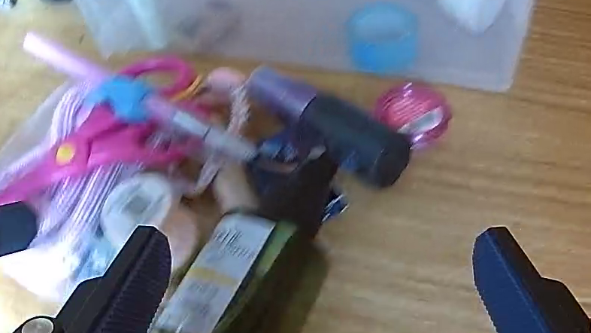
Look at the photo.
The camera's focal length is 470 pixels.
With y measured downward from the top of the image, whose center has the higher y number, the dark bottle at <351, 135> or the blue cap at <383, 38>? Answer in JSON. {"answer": "the dark bottle"}
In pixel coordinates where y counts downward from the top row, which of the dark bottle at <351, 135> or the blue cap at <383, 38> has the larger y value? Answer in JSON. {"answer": "the dark bottle"}
